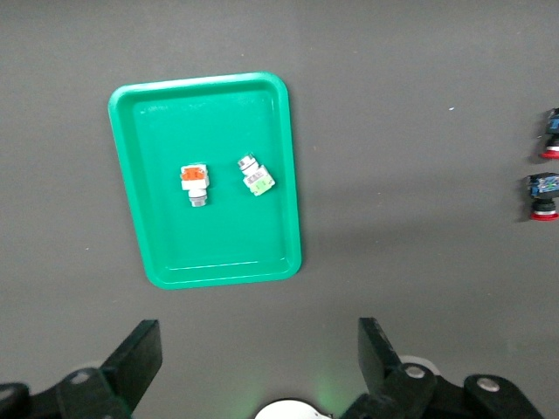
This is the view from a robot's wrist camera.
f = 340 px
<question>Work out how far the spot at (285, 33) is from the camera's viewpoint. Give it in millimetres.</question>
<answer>490 millimetres</answer>
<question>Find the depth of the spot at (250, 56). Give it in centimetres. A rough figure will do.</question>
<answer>50 centimetres</answer>
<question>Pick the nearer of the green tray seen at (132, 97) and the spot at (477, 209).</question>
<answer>the green tray seen at (132, 97)</answer>
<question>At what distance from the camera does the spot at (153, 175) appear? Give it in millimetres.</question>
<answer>547 millimetres</answer>
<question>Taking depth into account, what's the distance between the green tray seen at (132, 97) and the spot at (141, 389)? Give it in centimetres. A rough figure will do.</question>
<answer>47 centimetres</answer>
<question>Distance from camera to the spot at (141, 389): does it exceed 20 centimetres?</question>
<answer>nope</answer>
